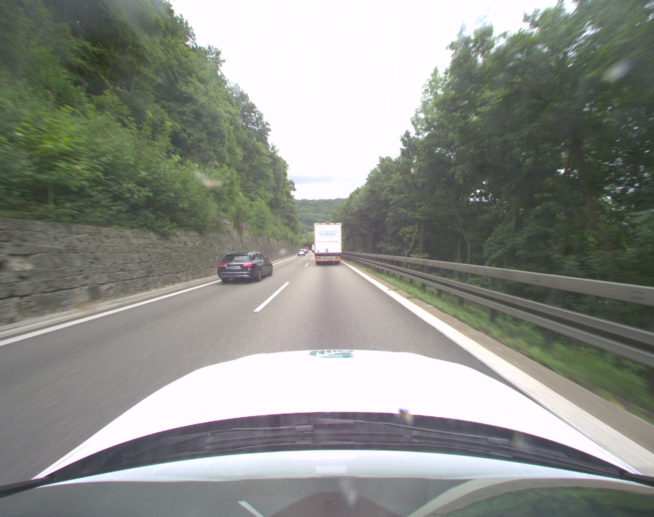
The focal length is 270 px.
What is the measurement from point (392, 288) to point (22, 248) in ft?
34.5

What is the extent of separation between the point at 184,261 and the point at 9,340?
861cm

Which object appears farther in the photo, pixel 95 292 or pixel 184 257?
pixel 184 257

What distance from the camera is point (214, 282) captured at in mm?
11253

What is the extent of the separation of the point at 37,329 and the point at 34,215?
3.33 meters

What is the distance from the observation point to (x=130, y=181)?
34.3 feet

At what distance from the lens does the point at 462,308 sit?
6.69 m

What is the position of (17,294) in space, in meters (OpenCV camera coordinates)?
(-6.88, 0.79, 6.06)

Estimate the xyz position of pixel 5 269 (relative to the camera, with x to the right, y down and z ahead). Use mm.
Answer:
(-7129, 241, 6039)

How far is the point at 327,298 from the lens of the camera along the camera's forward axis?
8.53 metres

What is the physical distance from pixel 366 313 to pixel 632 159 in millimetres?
11631

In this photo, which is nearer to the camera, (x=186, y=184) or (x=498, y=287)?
(x=498, y=287)

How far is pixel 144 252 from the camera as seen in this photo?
10565 mm

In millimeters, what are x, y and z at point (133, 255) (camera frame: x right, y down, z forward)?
(-7067, -110, 9919)

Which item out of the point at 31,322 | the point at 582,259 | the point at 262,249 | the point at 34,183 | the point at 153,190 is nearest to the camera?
the point at 31,322

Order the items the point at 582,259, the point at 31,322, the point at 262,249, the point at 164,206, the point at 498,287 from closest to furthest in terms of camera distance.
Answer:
the point at 498,287
the point at 31,322
the point at 582,259
the point at 164,206
the point at 262,249

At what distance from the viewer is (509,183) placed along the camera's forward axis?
11405 millimetres

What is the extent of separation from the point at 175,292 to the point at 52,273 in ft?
13.1

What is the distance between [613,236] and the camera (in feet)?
26.7

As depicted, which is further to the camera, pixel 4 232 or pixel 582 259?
pixel 582 259

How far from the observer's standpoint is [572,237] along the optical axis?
15.2 metres

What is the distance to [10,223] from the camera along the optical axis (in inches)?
247

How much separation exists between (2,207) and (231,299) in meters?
5.71
